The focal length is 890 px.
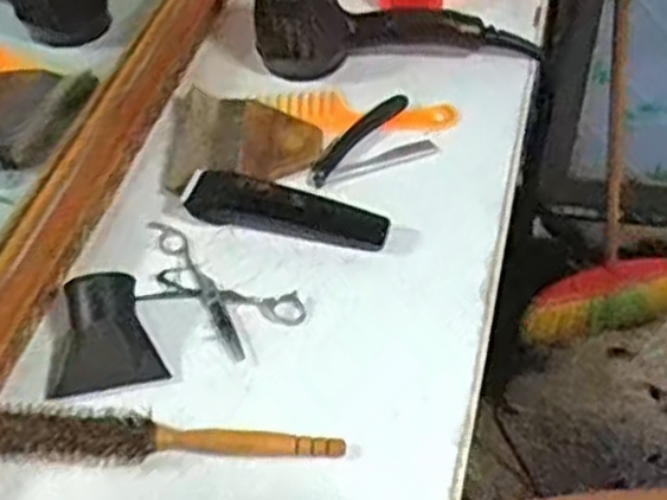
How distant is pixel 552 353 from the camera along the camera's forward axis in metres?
1.511

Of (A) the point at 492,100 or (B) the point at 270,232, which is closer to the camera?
(B) the point at 270,232

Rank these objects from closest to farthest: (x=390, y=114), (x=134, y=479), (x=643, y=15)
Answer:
(x=134, y=479) → (x=390, y=114) → (x=643, y=15)

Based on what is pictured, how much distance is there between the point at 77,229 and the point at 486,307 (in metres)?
0.335

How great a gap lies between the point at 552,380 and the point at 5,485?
107.6 centimetres

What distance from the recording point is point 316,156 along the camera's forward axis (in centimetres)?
80.7

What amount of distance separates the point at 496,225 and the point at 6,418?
0.406 metres

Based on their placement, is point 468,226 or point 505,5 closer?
point 468,226

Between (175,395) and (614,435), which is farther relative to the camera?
(614,435)

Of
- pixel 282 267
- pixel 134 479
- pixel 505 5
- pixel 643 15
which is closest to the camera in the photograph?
pixel 134 479

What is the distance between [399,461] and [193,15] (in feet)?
1.703

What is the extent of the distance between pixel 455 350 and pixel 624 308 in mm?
962

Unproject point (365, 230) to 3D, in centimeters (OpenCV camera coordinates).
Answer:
(2.6, -1.6, 72.9)

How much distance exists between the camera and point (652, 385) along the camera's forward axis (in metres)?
1.486

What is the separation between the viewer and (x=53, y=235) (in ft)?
2.319

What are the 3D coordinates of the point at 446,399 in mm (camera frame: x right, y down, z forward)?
(82, 109, 644)

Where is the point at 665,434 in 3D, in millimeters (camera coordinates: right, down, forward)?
(548, 305, 1454)

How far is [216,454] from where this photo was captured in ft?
1.997

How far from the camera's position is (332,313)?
27.26 inches

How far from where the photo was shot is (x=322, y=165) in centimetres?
80.6

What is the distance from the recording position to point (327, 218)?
73.3 cm

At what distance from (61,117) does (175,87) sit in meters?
0.110

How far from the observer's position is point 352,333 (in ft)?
2.240
